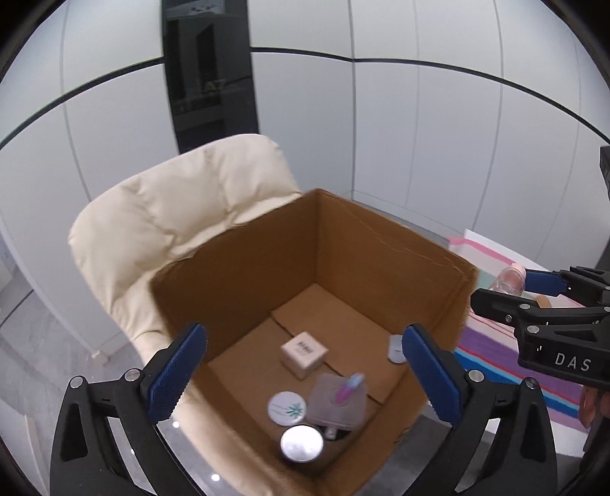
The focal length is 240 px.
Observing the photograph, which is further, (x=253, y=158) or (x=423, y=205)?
(x=423, y=205)

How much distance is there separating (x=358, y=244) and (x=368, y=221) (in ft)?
0.158

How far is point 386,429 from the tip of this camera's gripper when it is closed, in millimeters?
152

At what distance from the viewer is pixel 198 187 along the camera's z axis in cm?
42.6

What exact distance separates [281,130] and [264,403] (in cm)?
107.2

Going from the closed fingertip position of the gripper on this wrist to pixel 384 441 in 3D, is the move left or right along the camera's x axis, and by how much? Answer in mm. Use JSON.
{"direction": "right", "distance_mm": 67}

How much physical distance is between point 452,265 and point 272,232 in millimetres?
254

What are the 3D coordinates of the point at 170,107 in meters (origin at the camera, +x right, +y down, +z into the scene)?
(-0.467, -0.531, 0.601)

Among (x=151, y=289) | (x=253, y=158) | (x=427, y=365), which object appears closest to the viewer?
(x=427, y=365)

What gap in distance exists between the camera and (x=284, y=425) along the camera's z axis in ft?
0.901

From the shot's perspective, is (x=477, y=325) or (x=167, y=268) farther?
(x=477, y=325)

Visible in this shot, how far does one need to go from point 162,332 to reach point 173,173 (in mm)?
298

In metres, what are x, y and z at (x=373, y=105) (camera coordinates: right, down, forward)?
(0.426, -0.931, 1.169)

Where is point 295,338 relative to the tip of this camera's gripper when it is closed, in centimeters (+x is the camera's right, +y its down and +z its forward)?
(-1.2, 9.1, 21.7)

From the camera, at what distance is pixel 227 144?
460 mm

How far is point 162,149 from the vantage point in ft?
2.159

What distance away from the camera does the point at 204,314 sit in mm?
305

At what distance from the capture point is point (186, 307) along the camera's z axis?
27.5cm

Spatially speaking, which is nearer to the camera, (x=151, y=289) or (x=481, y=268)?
(x=151, y=289)

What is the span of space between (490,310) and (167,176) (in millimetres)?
510

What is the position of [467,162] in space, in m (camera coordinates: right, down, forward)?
(0.878, -0.509, 0.954)

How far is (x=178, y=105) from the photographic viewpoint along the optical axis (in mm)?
617

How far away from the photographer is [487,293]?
0.383 ft

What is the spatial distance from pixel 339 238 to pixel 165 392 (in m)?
0.356

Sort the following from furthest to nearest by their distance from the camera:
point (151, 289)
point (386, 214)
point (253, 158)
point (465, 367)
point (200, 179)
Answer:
point (386, 214)
point (253, 158)
point (200, 179)
point (465, 367)
point (151, 289)

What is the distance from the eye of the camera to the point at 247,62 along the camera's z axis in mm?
701

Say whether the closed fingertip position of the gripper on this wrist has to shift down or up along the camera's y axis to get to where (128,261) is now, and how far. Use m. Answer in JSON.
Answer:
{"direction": "up", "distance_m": 0.028}
